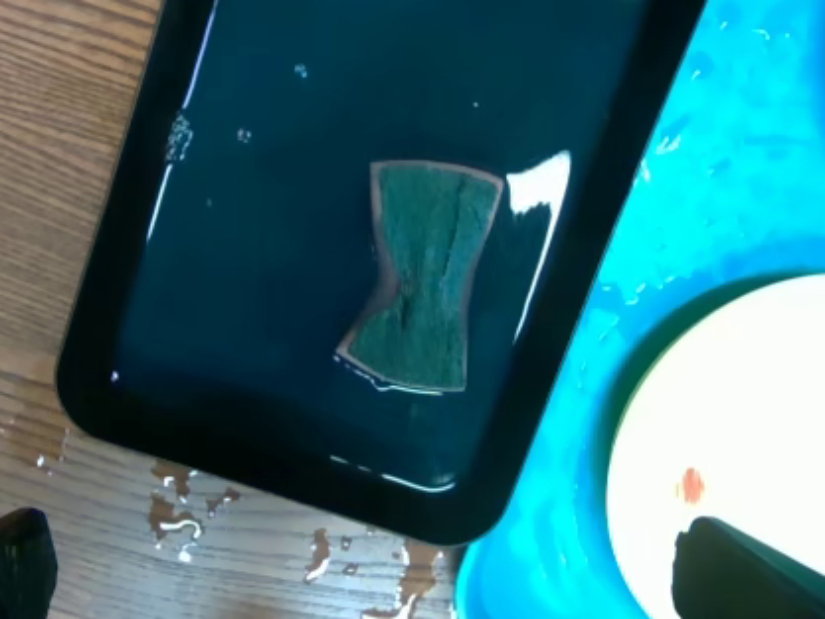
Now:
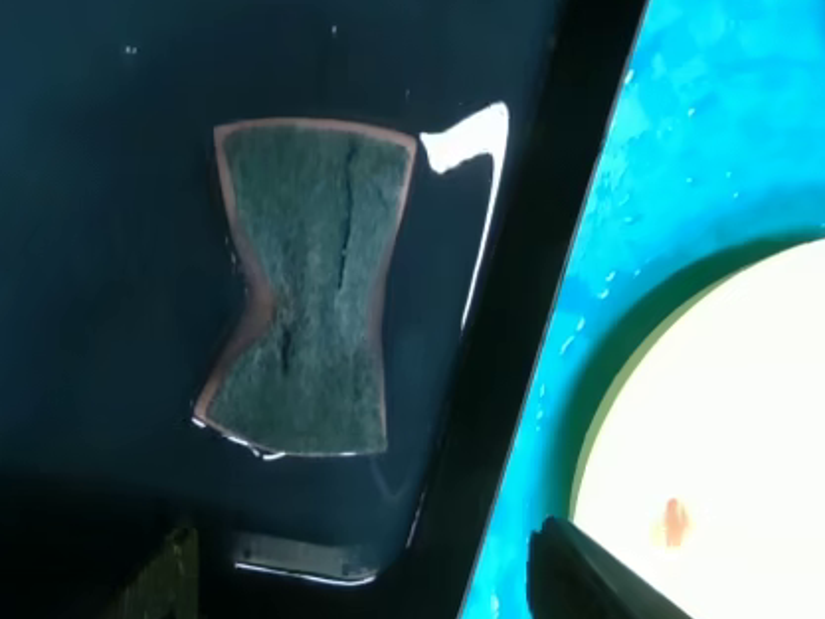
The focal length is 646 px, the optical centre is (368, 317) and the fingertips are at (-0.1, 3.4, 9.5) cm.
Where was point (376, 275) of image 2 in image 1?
[469, 268]
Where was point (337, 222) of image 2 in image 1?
[447, 231]
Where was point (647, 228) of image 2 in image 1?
[670, 254]
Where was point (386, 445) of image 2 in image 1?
[465, 386]
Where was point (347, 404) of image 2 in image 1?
[441, 353]
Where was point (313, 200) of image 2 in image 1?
[433, 215]
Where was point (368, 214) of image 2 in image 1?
[468, 227]
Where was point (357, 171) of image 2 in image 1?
[463, 198]
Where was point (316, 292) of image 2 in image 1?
[429, 276]
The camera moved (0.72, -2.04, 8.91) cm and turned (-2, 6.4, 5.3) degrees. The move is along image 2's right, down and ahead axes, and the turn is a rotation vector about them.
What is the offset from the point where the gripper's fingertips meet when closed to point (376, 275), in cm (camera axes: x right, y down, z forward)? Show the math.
Match in image 1: (469, 268)
Lens distortion: small
Corrected for the turn = (469, 268) rotated by (2, -6.4, -5.3) degrees = (390, 240)
Disparity in y = 240 - 275 = -35 px
Pixels from centre = 240 - 317 = -77 px
Depth = (focal length × move down - pixels from centre × move ahead) / disparity = (646 × (-2.04) - (-77) × 8.91) / (-35) = (-1317.84 - (-686.07)) / (-35) = -631.77 / (-35) = 18.1 cm
Right of the camera = (x - centre x) × depth / focal length = (376 - 368) × 18.1 / 646 = 0.2 cm
Down from the camera = (y - centre y) × depth / focal length = (275 - 317) × 18.1 / 646 = -1.2 cm
Offset = (right, down, depth) - fingertips = (0.2, -1.2, 18.1) - (-0.1, 3.4, 9.5) = (0.3, -4.6, 8.6) cm
Would closing now pinch that exact spot? no
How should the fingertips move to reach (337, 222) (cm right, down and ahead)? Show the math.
Match in image 1: (447, 231)
Lens distortion: small
Corrected for the turn = (447, 231) rotated by (2, -6.4, -5.3) degrees = (365, 205)
Disparity in x = 365 - 337 = 28 px
Pixels from centre = 365 - 368 = -3 px
Depth = (focal length × move right - pixels from centre × move ahead) / disparity = (646 × 0.72 - (-3) × 8.91) / 28 = (465.12 - (-26.73)) / 28 = 491.85 / 28 = 17.6 cm
Right of the camera = (x - centre x) × depth / focal length = (337 - 368) × 17.6 / 646 = -0.8 cm
Down from the camera = (y - centre y) × depth / focal length = (222 - 317) × 17.6 / 646 = -2.6 cm
Offset = (right, down, depth) - fingertips = (-0.8, -2.6, 17.6) - (-0.1, 3.4, 9.5) = (-0.7, -6.0, 8.1) cm
Would closing now pinch that exact spot? no
